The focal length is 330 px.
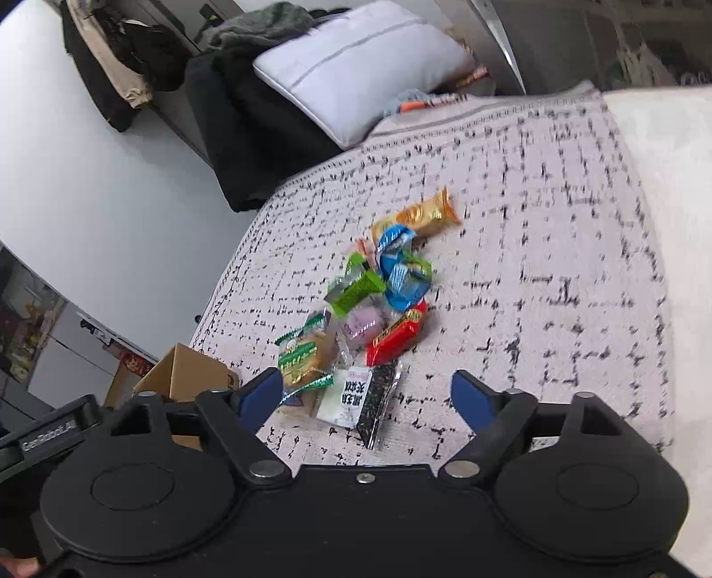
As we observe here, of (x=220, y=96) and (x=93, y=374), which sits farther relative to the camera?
(x=93, y=374)

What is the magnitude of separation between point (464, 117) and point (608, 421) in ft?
1.45

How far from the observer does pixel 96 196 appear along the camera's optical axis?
3.296ft

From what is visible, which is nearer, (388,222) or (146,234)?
(388,222)

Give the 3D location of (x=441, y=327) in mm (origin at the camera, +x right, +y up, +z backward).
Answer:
(60, -25, -261)

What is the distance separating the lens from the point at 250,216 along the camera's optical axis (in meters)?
1.63

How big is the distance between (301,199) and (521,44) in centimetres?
66.2

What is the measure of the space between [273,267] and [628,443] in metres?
0.48

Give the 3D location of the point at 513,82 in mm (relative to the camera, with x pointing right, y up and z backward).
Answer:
(266, 384, -467)

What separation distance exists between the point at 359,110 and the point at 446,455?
51.7cm

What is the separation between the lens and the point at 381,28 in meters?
0.51

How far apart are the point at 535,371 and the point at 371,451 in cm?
13.4

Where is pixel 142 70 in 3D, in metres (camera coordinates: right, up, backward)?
(-0.834, 0.840, -0.809)

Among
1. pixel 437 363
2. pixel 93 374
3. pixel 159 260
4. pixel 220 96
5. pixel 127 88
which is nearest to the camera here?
pixel 437 363

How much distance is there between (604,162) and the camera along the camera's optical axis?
239mm

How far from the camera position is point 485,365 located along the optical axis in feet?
0.72

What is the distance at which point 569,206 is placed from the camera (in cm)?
24.1

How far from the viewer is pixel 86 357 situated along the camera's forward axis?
1745mm

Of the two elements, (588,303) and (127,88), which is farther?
(127,88)

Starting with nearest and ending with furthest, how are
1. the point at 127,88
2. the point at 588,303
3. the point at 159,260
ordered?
the point at 588,303 → the point at 127,88 → the point at 159,260

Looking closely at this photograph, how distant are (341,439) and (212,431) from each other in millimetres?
210

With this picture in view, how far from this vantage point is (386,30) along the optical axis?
511 millimetres

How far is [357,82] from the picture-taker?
1.625ft
